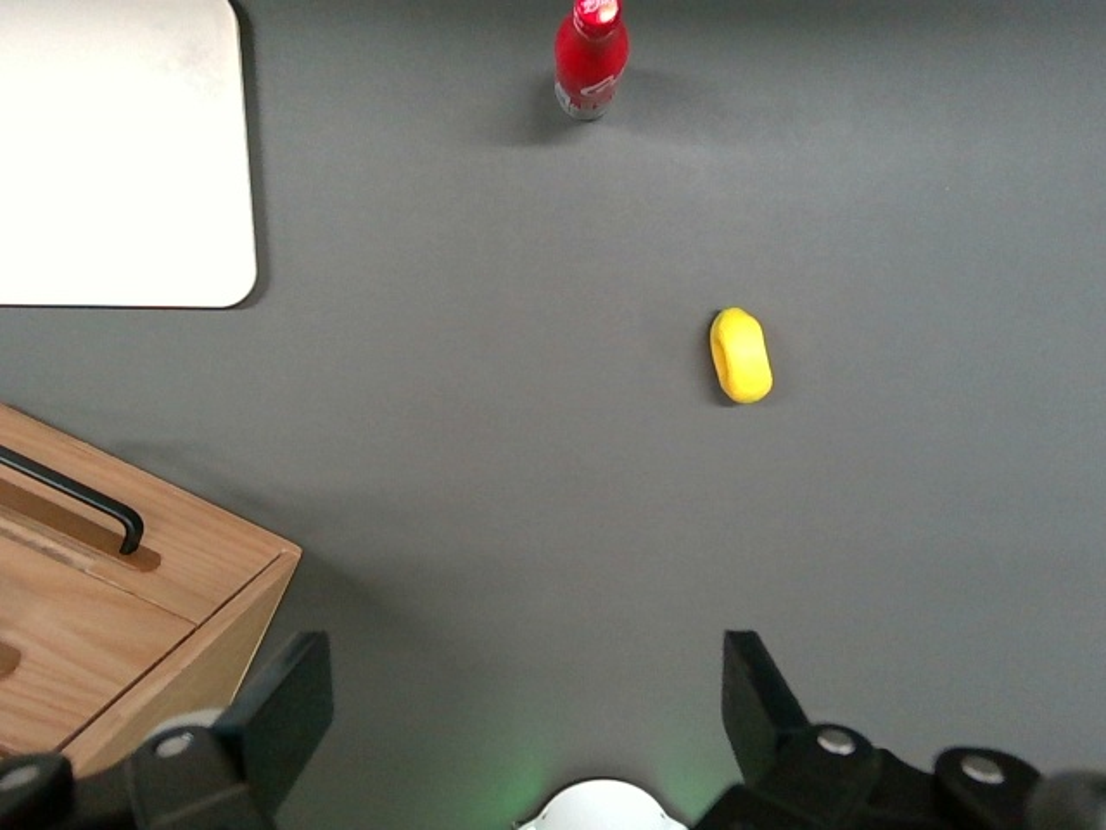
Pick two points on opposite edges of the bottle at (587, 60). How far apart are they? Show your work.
Real size ~ 5.0 cm
Opposite edges: (555, 60), (626, 60)
Apparent size = 626 - 555 = 71 px
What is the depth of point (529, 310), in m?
0.60
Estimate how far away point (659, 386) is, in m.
0.62
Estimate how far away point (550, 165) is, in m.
0.58
